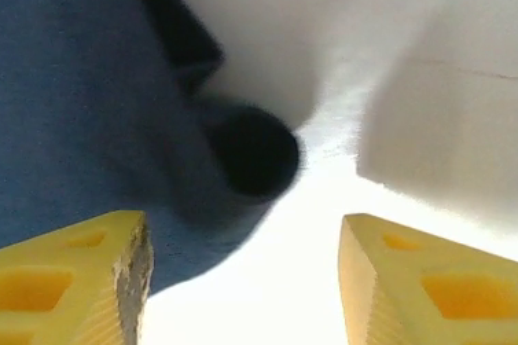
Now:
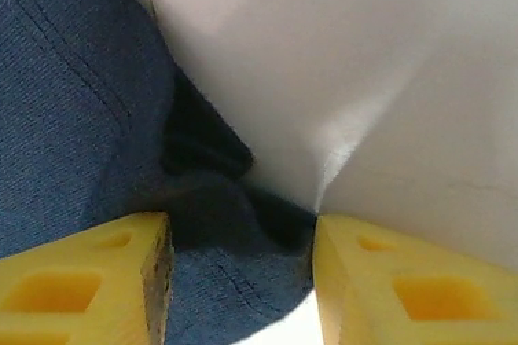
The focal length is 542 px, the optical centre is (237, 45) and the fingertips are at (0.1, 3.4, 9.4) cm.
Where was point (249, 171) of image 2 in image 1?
[222, 65]
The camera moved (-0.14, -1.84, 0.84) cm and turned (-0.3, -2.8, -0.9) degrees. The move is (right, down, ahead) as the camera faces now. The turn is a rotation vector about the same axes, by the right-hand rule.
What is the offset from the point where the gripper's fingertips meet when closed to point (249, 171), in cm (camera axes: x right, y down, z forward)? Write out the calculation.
Same point in image 1: (222, 65)
Lens distortion: small
Without the rotation = (222, 65) rotated by (0.3, 2.8, 0.9) degrees = (248, 62)
Disparity in y = 62 − 171 = -109 px
Pixels from centre = 62 − 45 = 17 px
Depth = (focal length × move down − pixels from centre × move ahead) ÷ disparity = (542 × (-1.84) − 17 × 0.84) ÷ (-109) = (-997.28 − 14.28) ÷ (-109) = -1011.56 ÷ (-109) = 9.3 cm
Right of the camera = (x − centre x) × depth ÷ focal length = (249 − 237) × 9.3 ÷ 542 = 0.2 cm
Down from the camera = (y − centre y) × depth ÷ focal length = (171 − 45) × 9.3 ÷ 542 = 2.2 cm
Offset = (right, down, depth) − fingertips = (0.2, 2.2, 9.3) − (0.1, 3.4, 9.4) = (0.1, -1.2, -0.1) cm
Between the fingers? maybe
